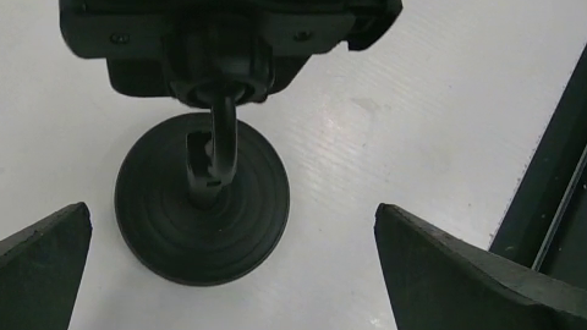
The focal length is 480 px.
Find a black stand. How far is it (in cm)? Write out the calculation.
Location: (218, 213)
Edge pixels: (130, 247), (274, 151)
Size in pixels = √((274 - 130)² + (247 - 151)²) = 173 px
Physical size ≈ 11.2 cm
Depth = focal length × physical size / size in pixels = 480 × 11.2 / 173 = 31.1 cm
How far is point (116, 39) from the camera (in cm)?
12.6
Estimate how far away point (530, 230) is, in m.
0.32
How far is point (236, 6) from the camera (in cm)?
11.9
